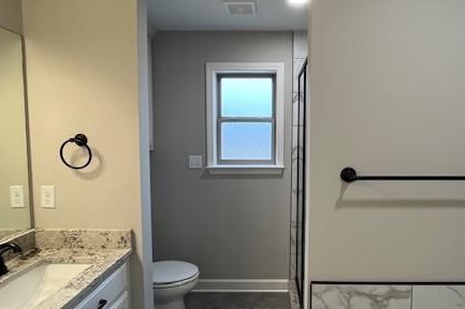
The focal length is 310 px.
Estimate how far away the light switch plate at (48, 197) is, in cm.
173.4
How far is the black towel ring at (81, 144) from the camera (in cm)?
169.8
